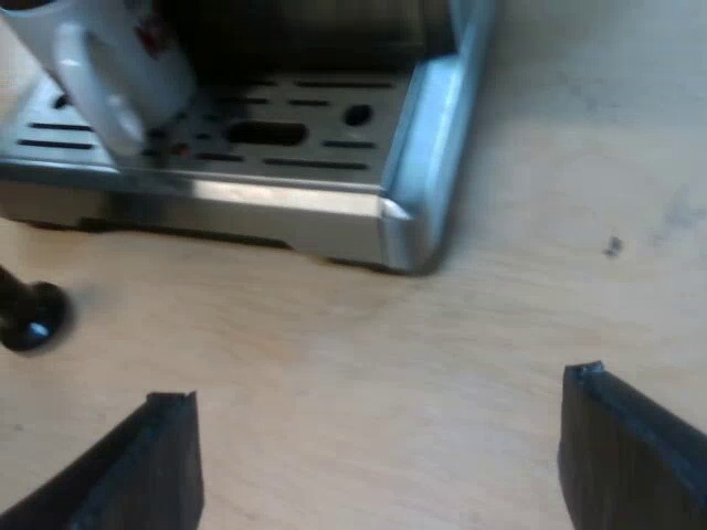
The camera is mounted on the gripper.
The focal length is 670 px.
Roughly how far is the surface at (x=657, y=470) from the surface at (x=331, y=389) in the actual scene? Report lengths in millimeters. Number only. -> 301
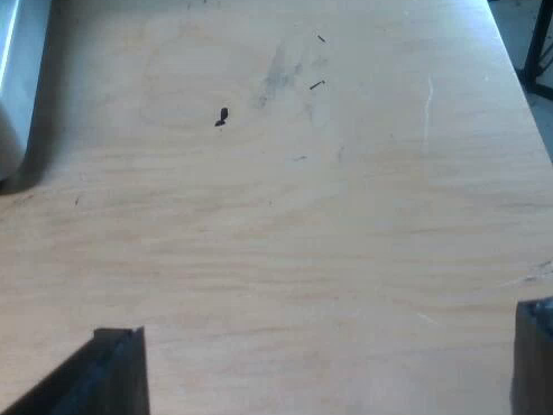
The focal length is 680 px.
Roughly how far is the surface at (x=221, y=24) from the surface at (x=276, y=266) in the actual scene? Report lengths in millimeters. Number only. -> 176
